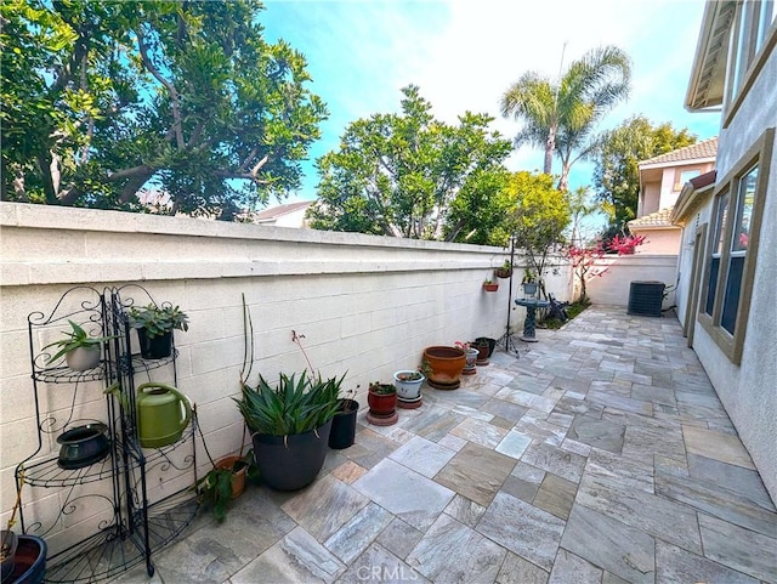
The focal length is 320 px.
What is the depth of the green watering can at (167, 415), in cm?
157.6
